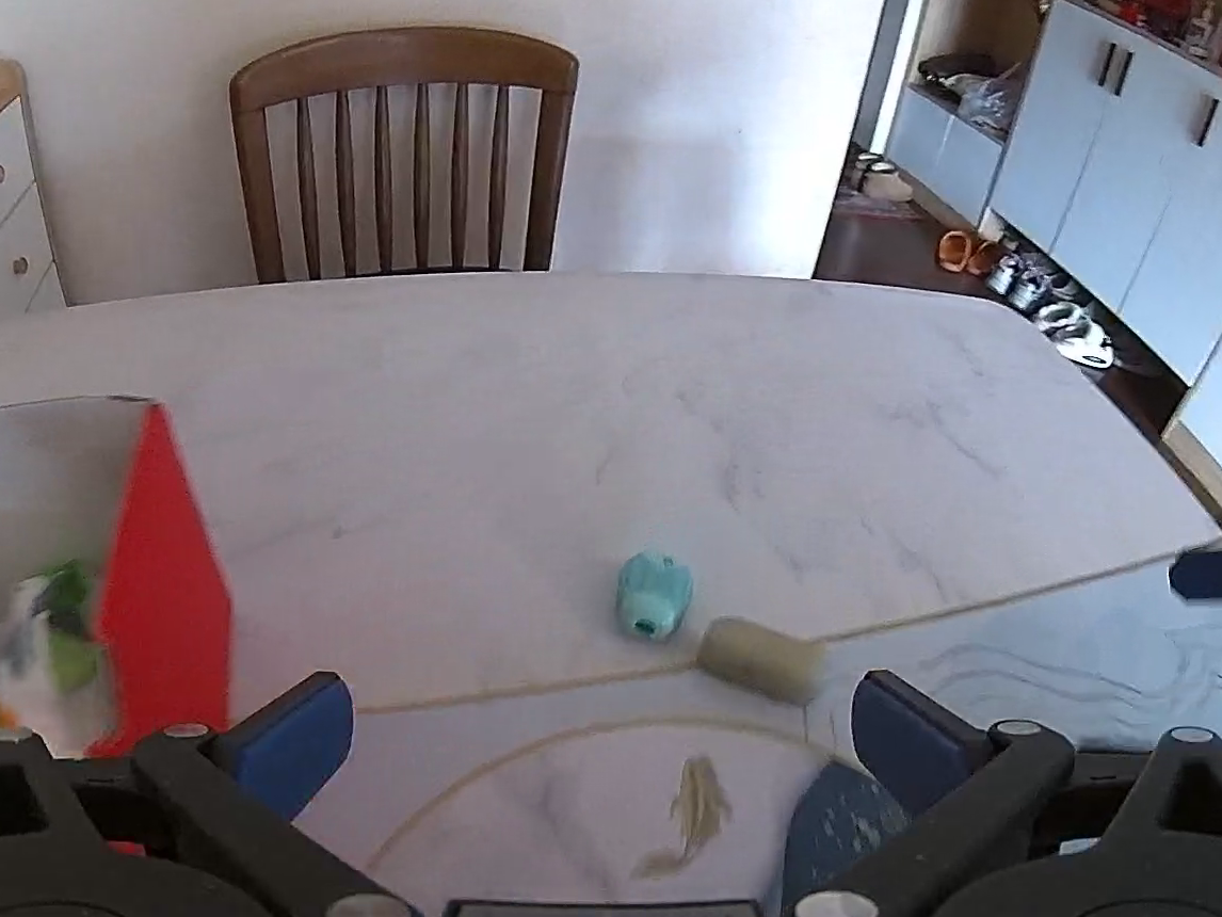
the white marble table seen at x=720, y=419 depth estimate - 43.1 centimeters
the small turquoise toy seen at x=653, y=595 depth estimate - 31.4 centimeters
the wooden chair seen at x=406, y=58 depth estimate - 90.4 centimeters
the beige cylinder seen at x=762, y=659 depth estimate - 30.1 centimeters
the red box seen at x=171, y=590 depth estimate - 22.3 centimeters
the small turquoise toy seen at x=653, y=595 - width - 3.0 centimeters
